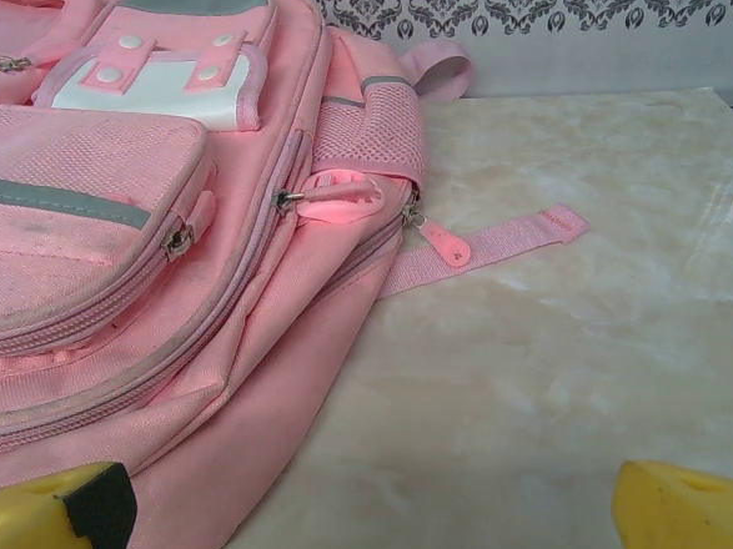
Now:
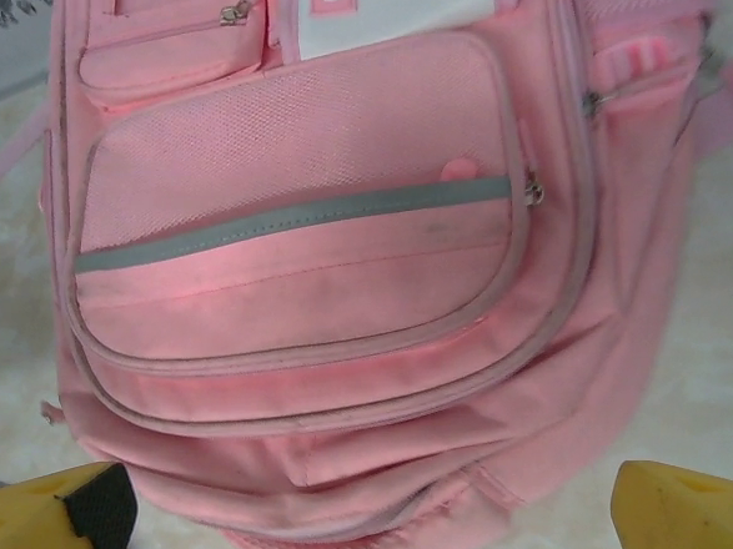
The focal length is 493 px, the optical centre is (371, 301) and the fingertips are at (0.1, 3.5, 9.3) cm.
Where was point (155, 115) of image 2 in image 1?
out of view
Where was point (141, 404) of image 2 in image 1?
out of view
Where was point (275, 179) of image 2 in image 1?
out of view
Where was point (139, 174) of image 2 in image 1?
out of view
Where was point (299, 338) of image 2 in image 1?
out of view
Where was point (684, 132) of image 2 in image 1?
[378, 262]
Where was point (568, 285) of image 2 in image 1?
[173, 337]
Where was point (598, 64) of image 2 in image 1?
[308, 180]
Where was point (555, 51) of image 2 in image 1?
[268, 158]
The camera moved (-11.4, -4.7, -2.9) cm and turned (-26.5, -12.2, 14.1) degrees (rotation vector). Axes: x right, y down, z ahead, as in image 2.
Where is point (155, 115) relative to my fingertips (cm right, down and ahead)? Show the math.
Same point in image 1: out of view, so can't triangulate
Depth by eye: about 26.0 cm
Right of the camera = (x - centre x) * depth / focal length = (155 - 371) * 26.0 / 493 = -11.4 cm
Down from the camera = (y - centre y) * depth / focal length = (115 - 301) * 26.0 / 493 = -9.8 cm
Offset = (right, down, depth) - fingertips = (-11.4, -9.8, 26.0) - (0.1, 3.5, 9.3) = (-11.5, -13.3, 16.7) cm
Between the fingers? no
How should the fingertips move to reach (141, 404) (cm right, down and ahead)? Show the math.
Same point in image 1: out of view, so can't triangulate
Depth by eye: about 23.2 cm
Right of the camera = (x - centre x) * depth / focal length = (141 - 371) * 23.2 / 493 = -10.8 cm
Down from the camera = (y - centre y) * depth / focal length = (404 - 301) * 23.2 / 493 = 4.8 cm
Offset = (right, down, depth) - fingertips = (-10.8, 4.8, 23.2) - (0.1, 3.5, 9.3) = (-10.9, 1.3, 13.9) cm
Between the fingers? no
